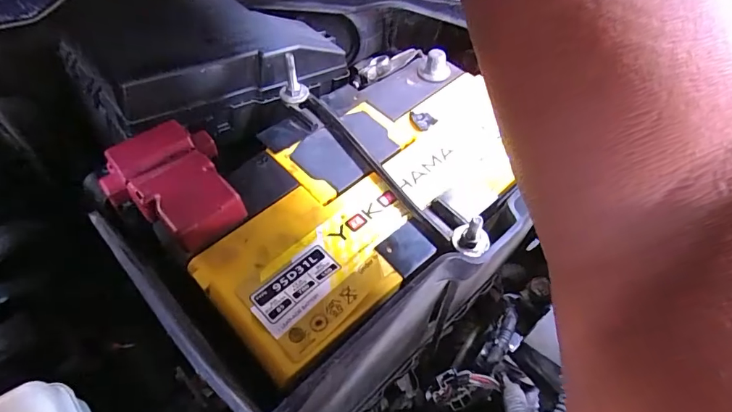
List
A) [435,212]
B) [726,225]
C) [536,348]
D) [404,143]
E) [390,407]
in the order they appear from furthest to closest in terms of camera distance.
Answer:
[390,407] > [404,143] > [435,212] > [536,348] > [726,225]

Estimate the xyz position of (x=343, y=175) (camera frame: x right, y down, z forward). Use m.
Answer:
(-0.018, -0.023, 0.350)

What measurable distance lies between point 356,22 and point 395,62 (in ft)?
0.456

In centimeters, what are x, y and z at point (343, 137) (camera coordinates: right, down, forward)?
(-1.9, -5.7, 37.2)

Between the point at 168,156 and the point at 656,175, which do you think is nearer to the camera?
the point at 656,175

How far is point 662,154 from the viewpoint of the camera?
0.113 m

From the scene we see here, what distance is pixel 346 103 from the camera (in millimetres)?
397

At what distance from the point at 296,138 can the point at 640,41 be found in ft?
0.956

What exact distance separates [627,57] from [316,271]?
226 mm

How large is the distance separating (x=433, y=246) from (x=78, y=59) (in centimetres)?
33.5

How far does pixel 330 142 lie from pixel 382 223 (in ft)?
0.294

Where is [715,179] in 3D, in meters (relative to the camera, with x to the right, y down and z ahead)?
(0.085, -0.006, 0.109)

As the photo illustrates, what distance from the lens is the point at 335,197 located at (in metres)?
0.338

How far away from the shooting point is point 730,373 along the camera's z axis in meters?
0.102

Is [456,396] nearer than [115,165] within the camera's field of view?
No

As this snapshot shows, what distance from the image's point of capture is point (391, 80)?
0.414 metres

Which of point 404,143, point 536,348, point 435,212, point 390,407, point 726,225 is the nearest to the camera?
point 726,225

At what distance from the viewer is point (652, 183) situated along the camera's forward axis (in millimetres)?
115

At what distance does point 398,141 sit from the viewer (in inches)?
14.66

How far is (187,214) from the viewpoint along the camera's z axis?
0.285m

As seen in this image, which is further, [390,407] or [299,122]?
[390,407]

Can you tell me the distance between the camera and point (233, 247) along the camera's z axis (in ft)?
1.014

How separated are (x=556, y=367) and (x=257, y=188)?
238mm
